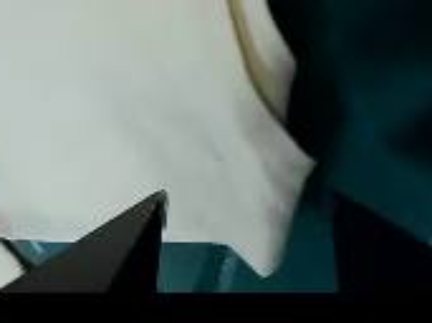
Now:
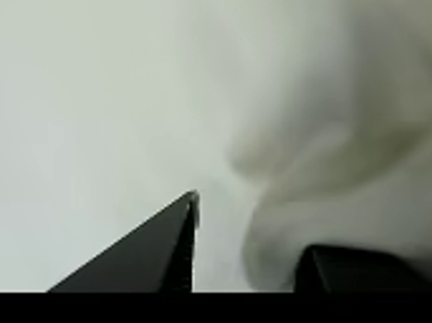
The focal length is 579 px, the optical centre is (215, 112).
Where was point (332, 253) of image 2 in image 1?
on the gripper
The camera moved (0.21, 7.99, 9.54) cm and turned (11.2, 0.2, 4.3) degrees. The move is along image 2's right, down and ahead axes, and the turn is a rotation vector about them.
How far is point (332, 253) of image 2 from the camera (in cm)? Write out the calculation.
In image 1: it moves with the camera, so can't triangulate
Estimated depth ≈ 14.6 cm
